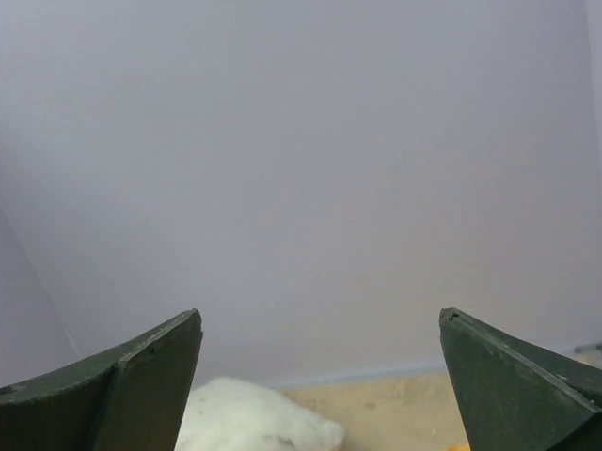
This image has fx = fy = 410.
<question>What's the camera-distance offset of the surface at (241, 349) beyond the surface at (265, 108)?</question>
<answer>23.6 cm</answer>
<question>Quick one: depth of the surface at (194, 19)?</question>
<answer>67.5 cm</answer>
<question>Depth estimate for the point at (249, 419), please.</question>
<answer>59.6 cm</answer>
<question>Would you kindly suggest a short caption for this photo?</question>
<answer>Gripper facing a plain pale wall</answer>
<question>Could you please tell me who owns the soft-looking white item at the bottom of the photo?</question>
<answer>I'm afraid the photo can't tell me who owns the white item.</answer>
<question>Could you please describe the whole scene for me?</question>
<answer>Two dark gripper fingers reach in from the bottom of the view, in front of a large, plain, pale wall. Below the wall is a tan surface with a soft-looking white item on it. A bit of something yellow-orange shows at the bottom edge, and something grey is partly visible at the right.</answer>
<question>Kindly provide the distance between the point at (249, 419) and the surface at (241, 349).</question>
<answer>35.1 cm</answer>
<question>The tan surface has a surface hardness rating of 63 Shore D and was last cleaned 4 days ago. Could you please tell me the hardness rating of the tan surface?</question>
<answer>The tan surface has a hardness rating of 63 Shore D.</answer>
